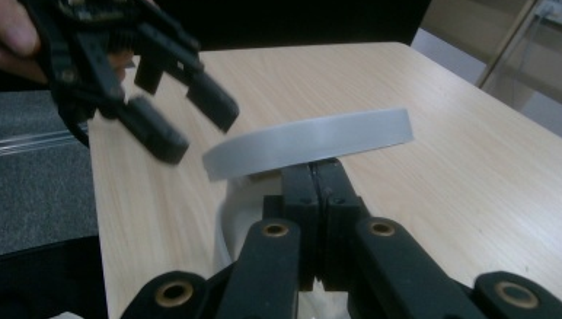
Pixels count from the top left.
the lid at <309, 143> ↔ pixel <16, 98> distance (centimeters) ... 157
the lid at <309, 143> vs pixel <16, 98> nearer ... lid at <309, 143>
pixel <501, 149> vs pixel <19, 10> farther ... pixel <501, 149>
